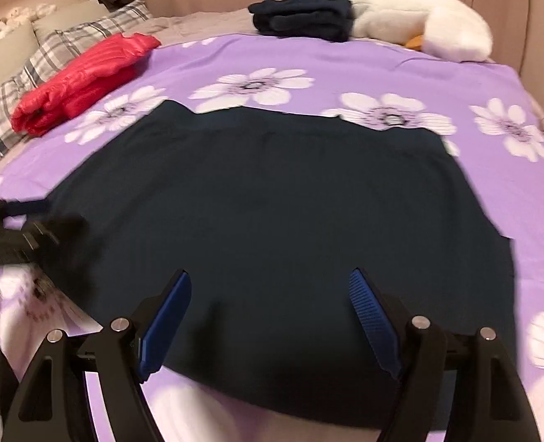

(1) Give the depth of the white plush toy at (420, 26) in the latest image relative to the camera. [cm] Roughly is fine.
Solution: 46
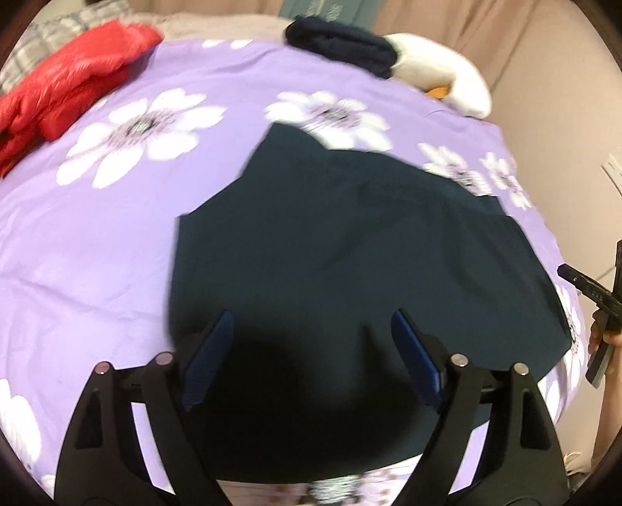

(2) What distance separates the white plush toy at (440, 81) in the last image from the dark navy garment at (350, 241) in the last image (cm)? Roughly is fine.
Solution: 77
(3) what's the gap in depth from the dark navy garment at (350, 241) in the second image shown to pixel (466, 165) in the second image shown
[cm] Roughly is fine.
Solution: 28
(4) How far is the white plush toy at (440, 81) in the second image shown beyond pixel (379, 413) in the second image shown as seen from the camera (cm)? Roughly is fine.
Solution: 44
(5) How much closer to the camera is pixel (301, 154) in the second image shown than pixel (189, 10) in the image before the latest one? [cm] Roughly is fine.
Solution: 88
